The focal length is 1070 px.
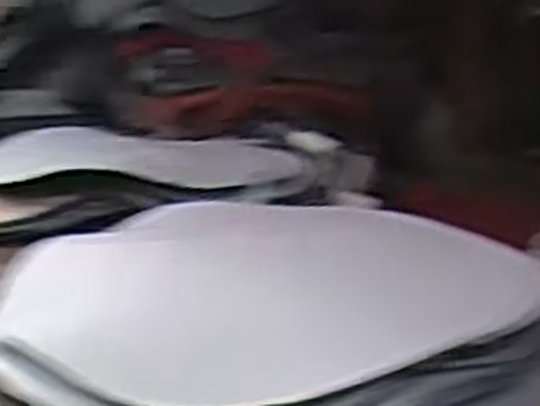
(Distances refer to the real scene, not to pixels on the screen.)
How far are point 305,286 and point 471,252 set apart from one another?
1.008ft

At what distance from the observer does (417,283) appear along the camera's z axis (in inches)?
69.84

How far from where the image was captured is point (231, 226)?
6.873 ft

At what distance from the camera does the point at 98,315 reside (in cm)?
176.4

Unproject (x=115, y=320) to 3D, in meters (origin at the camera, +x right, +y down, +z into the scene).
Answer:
(-0.254, 0.194, 1.747)

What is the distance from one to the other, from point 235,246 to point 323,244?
0.166 m

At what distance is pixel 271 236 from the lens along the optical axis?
2.023 metres

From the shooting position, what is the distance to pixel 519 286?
1.736 m

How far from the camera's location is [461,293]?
1.720 meters

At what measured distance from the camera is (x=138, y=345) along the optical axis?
1675mm

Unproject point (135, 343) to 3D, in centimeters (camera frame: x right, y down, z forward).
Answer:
(-21.3, 22.2, 167.6)

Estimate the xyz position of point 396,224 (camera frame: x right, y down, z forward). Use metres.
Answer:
(0.239, 0.042, 2.020)

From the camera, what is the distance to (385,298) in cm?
174.1

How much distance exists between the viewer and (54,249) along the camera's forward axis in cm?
207.6
